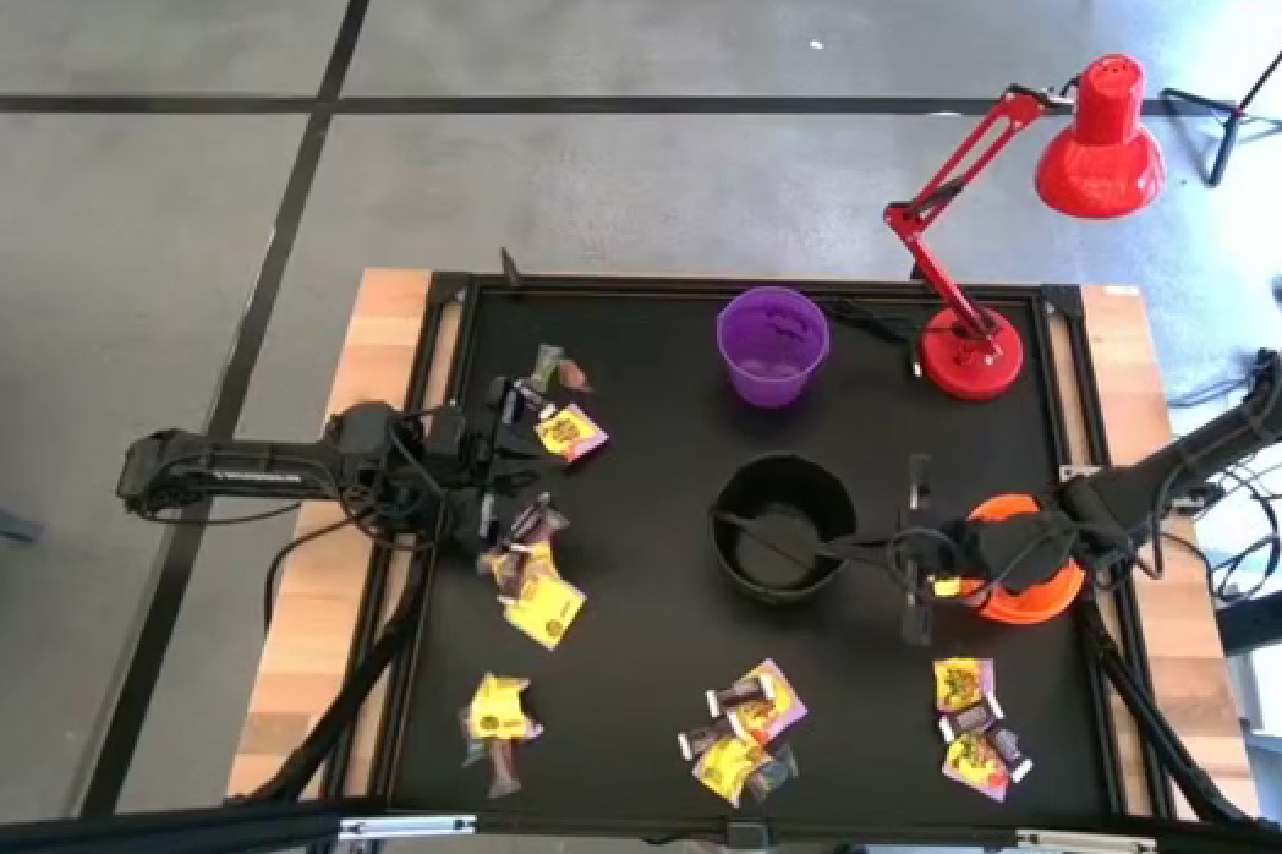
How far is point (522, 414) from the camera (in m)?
0.901
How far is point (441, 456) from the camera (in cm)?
78.1
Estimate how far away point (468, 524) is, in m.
0.793
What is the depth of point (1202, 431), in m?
0.688
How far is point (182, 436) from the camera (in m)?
0.847
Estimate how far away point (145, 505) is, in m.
0.879
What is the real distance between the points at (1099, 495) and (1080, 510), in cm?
2.2
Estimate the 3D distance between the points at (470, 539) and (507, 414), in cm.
15.0
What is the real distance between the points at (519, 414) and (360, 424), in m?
0.173
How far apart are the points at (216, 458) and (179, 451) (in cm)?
3.7
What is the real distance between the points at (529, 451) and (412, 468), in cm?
13.2
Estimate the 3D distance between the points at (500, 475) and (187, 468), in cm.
34.6
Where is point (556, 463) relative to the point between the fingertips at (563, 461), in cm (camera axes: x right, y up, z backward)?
-0.7, -0.2, 0.6
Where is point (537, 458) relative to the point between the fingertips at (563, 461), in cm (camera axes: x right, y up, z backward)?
-3.0, 0.2, -0.5
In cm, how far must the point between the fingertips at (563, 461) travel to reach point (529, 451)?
3.8
